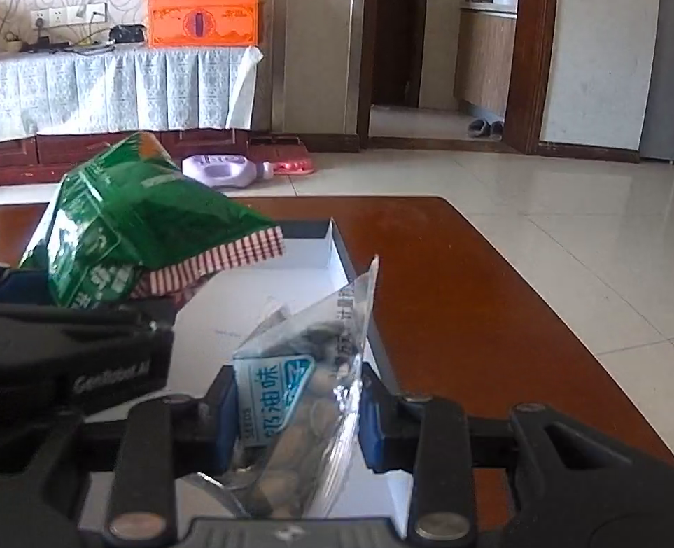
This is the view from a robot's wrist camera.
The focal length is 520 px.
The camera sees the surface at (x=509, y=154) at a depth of 2.7 m.
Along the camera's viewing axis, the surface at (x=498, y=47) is 3.0 m out.
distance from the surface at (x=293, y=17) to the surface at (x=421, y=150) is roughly 0.9 m
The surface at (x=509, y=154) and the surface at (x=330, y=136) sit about 1.0 m from each other.
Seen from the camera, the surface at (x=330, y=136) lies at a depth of 2.4 m.
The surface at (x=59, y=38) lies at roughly 1.9 m from the camera.
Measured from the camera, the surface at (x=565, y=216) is 1.9 m away.
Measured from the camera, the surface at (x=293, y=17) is 2.1 m away.
